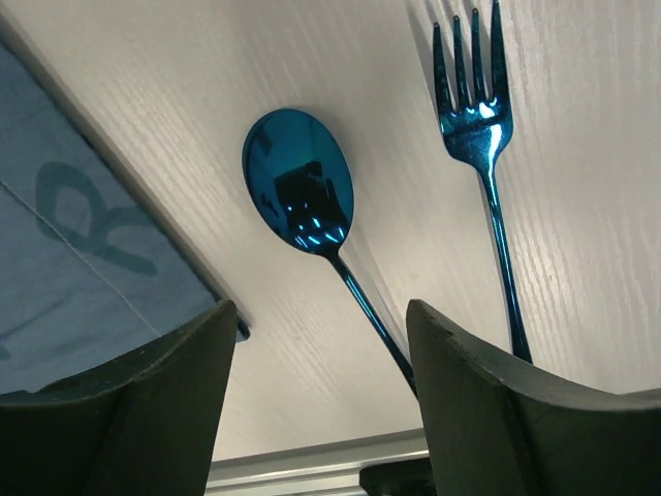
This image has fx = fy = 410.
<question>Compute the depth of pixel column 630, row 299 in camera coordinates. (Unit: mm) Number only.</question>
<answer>189</answer>
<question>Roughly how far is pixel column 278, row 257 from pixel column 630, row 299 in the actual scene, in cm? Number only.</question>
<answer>16.7</answer>
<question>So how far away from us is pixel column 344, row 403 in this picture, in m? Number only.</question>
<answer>0.260</answer>
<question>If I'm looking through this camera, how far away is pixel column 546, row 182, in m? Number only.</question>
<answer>0.154</answer>
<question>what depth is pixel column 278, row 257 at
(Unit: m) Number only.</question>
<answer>0.186</answer>
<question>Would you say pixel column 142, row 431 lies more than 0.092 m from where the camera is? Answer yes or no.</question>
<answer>No</answer>
